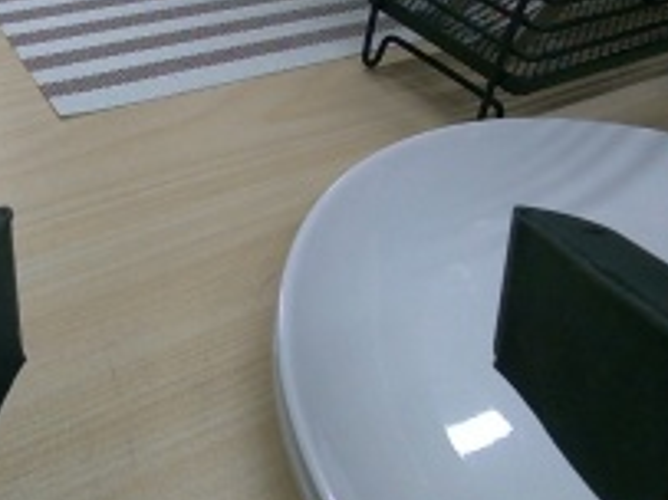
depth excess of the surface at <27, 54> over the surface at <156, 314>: 86 mm
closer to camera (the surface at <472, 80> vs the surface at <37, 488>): the surface at <37, 488>
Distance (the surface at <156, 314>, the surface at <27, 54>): 151 mm
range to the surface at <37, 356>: 169 mm
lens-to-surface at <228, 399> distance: 172 mm
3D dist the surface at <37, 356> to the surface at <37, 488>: 35 mm
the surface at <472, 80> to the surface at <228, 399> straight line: 189 mm
